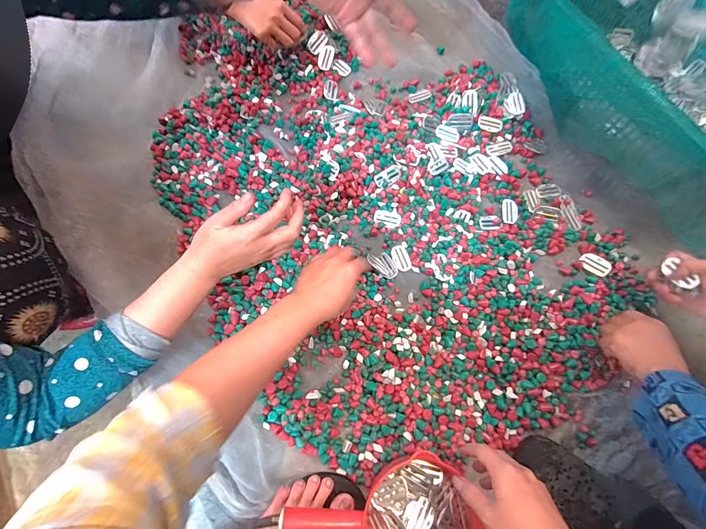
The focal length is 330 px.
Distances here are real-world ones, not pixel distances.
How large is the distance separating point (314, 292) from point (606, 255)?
523 millimetres

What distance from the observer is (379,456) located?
0.477 m

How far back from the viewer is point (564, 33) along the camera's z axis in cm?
54.4

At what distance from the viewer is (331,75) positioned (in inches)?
26.89

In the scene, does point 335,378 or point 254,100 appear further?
point 254,100

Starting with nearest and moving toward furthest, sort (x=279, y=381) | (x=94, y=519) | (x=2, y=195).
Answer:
(x=94, y=519) < (x=279, y=381) < (x=2, y=195)

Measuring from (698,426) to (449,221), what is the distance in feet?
1.254

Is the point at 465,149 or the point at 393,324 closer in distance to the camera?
the point at 393,324

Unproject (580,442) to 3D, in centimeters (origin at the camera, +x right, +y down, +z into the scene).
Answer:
(34.0, 26.6, 49.9)

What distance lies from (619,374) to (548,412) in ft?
0.440

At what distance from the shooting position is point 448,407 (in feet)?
1.647

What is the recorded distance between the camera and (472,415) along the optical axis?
50.0 cm

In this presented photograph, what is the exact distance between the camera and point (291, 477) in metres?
0.478

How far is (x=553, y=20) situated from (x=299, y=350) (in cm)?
67.5

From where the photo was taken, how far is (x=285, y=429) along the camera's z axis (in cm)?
48.3

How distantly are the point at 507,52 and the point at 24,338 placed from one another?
0.903 meters

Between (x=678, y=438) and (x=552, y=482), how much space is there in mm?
170

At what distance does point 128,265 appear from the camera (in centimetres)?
51.3

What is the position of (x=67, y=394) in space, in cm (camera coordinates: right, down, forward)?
(-30.0, 13.7, 35.1)

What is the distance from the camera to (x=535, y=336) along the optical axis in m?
0.539

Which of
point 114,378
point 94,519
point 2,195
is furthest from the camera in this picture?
point 2,195

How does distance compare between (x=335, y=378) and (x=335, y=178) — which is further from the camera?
(x=335, y=178)

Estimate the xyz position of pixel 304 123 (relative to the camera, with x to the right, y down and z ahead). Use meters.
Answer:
(-0.095, -0.275, 0.652)
